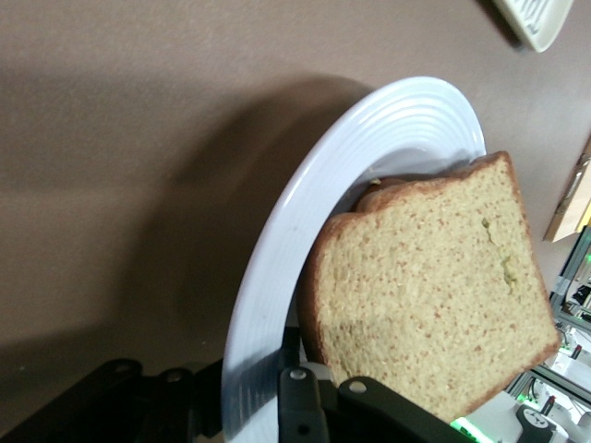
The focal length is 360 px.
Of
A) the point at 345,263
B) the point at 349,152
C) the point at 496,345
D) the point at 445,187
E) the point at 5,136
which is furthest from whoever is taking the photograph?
the point at 496,345

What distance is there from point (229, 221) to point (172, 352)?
0.064 m

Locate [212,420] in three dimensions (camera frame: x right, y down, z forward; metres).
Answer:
(-0.021, 0.049, 0.089)

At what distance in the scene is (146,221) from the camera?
129 millimetres

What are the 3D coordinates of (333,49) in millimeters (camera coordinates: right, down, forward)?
(16, -79, 159)

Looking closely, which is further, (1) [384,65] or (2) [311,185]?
(1) [384,65]

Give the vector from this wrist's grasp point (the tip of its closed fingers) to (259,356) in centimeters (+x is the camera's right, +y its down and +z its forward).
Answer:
(-0.3, -1.7, -4.0)

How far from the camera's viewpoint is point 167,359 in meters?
0.159

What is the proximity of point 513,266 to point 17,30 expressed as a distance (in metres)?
0.236

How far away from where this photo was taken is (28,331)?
0.115 m

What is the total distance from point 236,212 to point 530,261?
0.175 meters

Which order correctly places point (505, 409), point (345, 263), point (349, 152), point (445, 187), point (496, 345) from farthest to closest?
point (505, 409), point (496, 345), point (445, 187), point (345, 263), point (349, 152)

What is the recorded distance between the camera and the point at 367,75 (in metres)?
0.181

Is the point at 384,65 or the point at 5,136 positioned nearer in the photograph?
the point at 5,136

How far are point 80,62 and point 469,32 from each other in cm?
23.2

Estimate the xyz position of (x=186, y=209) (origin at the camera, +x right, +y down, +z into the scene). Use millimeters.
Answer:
(-43, -6, 138)

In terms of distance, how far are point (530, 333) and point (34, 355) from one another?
246 millimetres

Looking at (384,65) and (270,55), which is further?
(384,65)

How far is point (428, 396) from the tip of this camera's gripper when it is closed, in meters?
0.077

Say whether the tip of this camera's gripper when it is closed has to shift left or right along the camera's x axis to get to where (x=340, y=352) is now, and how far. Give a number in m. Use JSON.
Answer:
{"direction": "right", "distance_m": 0.027}

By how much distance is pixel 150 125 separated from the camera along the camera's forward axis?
117 millimetres

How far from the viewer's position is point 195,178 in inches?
5.34

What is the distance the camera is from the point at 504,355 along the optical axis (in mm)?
201

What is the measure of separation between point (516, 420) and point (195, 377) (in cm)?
69.6

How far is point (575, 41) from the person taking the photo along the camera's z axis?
38.8 centimetres

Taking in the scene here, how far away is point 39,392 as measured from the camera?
0.125 meters

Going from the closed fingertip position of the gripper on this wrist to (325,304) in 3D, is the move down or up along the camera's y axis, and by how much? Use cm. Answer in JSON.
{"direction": "up", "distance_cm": 3.1}
